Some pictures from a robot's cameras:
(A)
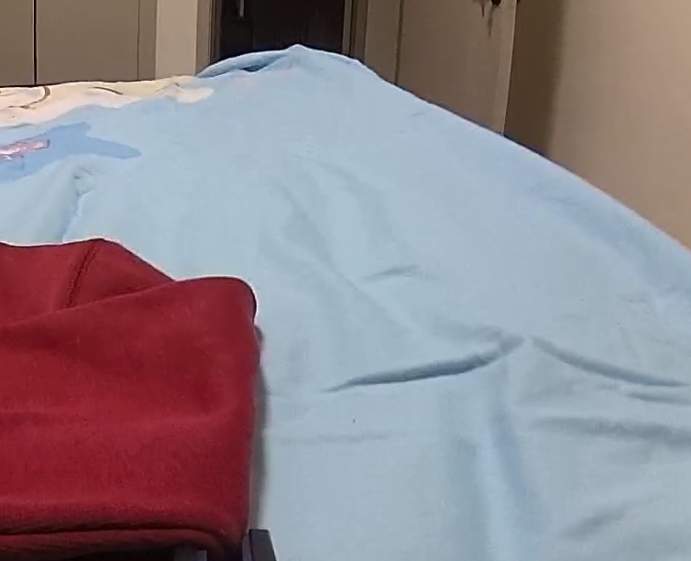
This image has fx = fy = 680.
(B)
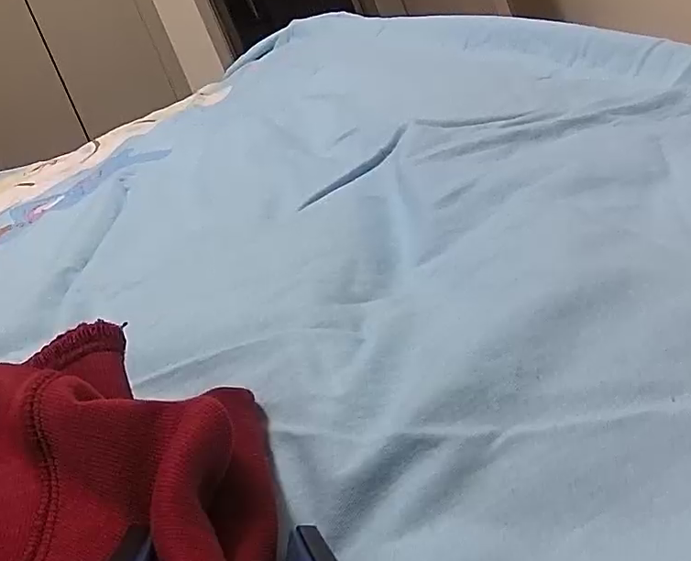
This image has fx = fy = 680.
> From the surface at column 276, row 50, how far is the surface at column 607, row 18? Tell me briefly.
Just about 1275 mm.
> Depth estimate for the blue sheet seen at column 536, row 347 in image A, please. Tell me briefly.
Depth: 274 mm.
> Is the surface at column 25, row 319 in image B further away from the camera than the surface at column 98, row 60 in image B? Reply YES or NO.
NO
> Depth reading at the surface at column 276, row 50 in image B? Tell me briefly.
1323 mm, roughly.
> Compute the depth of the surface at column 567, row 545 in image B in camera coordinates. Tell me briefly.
Estimated at 116 mm.
